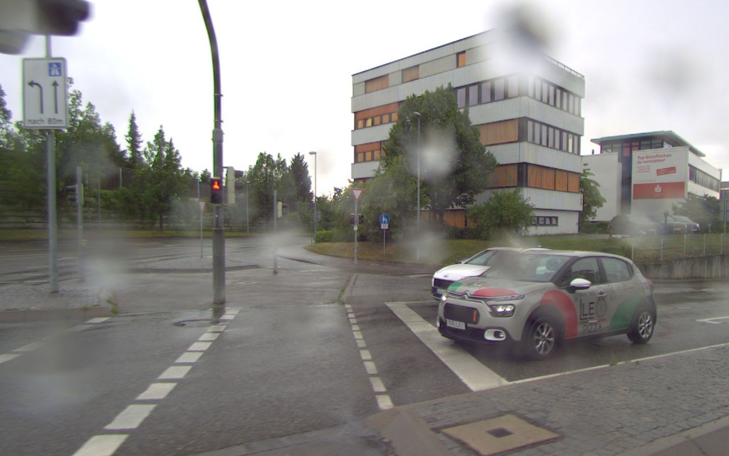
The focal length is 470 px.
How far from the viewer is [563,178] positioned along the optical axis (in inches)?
1552

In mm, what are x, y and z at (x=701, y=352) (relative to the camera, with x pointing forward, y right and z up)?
(5951, 4364, -1542)

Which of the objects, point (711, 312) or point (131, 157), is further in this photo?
point (131, 157)

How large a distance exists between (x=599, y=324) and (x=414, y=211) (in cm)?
2373

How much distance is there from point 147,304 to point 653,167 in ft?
205

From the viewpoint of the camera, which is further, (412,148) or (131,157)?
(131,157)

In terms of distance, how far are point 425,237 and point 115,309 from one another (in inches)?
858

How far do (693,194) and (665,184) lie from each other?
4.79m

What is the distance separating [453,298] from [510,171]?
99.4ft

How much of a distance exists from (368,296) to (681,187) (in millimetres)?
57485

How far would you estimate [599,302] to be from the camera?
704 centimetres

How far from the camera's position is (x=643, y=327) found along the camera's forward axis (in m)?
7.67

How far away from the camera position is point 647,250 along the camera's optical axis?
87.5ft

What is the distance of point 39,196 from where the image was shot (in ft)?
144

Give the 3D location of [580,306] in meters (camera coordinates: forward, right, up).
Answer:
(6.75, 3.14, -1.10)

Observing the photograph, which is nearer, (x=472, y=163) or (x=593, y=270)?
(x=593, y=270)

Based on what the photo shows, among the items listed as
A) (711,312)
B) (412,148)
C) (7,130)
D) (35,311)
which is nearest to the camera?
(35,311)

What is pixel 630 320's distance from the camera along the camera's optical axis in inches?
294

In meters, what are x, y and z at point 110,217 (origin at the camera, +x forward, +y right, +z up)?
(52.32, -27.55, 1.09)

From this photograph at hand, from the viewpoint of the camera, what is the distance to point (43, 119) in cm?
1063

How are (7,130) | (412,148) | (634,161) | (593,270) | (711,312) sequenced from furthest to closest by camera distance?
(634,161), (7,130), (412,148), (711,312), (593,270)

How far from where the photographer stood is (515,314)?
6.17 meters

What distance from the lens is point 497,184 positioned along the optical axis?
3564cm
